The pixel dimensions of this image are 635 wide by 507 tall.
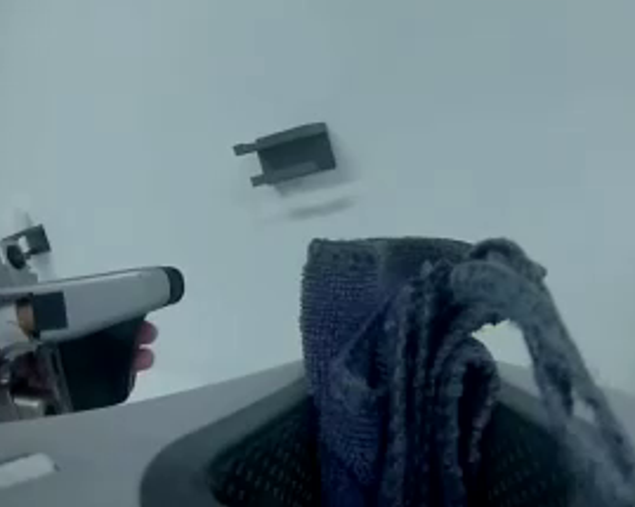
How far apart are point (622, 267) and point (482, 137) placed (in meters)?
0.417

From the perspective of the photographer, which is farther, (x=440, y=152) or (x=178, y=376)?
(x=178, y=376)

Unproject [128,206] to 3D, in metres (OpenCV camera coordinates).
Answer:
(-0.541, -0.117, 0.996)

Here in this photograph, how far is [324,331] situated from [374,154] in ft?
2.131

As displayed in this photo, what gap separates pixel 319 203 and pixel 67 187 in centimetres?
89.6

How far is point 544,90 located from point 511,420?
668mm

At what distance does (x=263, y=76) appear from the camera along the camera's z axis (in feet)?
2.345

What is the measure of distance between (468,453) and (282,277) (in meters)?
0.807

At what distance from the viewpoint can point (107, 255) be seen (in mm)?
1114

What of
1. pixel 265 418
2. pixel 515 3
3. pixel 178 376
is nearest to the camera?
pixel 265 418

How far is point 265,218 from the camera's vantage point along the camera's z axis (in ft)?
2.753

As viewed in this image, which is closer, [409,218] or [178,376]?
[409,218]

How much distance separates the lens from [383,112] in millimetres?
651

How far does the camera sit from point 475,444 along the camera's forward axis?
8.3 centimetres

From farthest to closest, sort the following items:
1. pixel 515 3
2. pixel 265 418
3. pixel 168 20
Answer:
1. pixel 168 20
2. pixel 515 3
3. pixel 265 418

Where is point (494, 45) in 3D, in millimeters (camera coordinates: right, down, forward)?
(317, -378, 524)

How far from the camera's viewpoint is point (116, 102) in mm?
891

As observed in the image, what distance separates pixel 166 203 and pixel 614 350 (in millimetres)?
1169

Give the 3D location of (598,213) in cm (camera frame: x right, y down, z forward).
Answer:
(54.9, -5.9, 56.4)

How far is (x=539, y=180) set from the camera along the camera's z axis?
58.7 cm

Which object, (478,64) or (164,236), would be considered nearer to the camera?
(478,64)

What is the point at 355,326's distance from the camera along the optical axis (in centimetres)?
8.6

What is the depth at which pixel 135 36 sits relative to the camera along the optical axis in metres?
0.799
